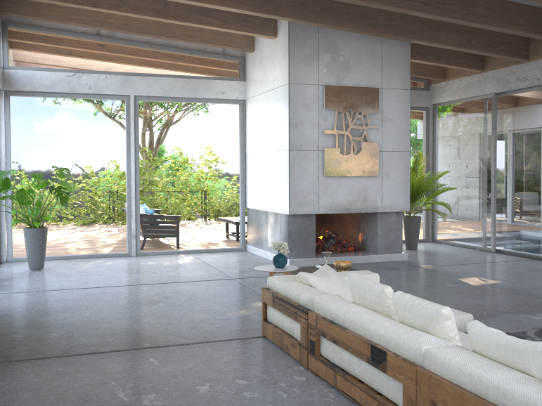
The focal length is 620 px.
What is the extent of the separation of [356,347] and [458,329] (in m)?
1.45

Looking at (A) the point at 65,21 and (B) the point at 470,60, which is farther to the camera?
(B) the point at 470,60

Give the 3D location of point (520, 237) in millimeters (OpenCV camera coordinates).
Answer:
(4101, 571, 10208)

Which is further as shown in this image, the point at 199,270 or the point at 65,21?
the point at 65,21

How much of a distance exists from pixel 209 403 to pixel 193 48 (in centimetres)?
803

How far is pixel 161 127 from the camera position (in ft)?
34.7

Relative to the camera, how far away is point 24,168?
9.88m

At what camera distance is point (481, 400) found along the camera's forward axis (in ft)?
8.52

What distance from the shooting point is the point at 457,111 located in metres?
11.6

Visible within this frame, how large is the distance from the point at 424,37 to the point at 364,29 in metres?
1.00

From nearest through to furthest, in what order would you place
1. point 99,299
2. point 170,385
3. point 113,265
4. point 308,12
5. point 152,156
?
point 170,385, point 99,299, point 308,12, point 113,265, point 152,156

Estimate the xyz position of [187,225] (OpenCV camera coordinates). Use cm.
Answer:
(-145, 39, 1079)

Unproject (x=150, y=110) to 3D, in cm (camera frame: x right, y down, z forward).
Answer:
(-202, -156, 1050)

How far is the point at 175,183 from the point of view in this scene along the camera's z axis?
10690mm

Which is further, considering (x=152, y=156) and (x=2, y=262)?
(x=152, y=156)

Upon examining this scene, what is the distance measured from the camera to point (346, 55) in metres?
9.32

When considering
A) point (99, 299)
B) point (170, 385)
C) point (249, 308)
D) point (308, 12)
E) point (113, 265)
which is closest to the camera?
point (170, 385)

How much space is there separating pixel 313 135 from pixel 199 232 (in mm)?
2937

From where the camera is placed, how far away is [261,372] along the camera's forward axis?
169 inches

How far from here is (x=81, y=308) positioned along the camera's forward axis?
6418 mm

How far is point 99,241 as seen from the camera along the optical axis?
10.3 m

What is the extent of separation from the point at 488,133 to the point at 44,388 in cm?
887

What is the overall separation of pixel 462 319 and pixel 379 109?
17.4 ft
